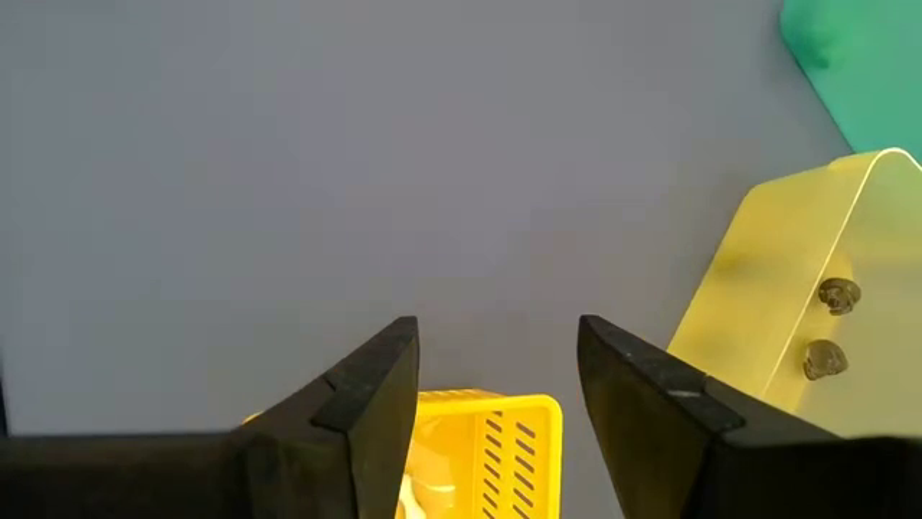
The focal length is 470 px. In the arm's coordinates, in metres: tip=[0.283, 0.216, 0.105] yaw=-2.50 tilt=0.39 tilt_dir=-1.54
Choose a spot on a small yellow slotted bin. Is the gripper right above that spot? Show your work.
Small yellow slotted bin: pixel (484, 440)
Where the gripper would land: (428, 286)
Error right in the picture ≈ 0.026 m
Error up in the picture ≈ -0.072 m
Picture right, in the arm's axes = (cos(yaw), sin(yaw)) = (cos(-2.50), sin(-2.50)) = (-0.801, -0.598)
Picture up, in the arm's axes = (-sin(yaw), cos(yaw)) = (0.598, -0.801)
Move = error right * picture right + error up * picture up = 0.026 * (-0.801, -0.598) + (-0.072) * (0.598, -0.801) = (-0.064, 0.042) m
Goal = tip + move = (0.283, 0.216) + (-0.064, 0.042) = (0.219, 0.258) m
Distance to move = sqrt((-0.064)^2 + 0.042^2) = 0.077 m
Lined up (within 0.02 m)? 0.077 >= 0.02, so no
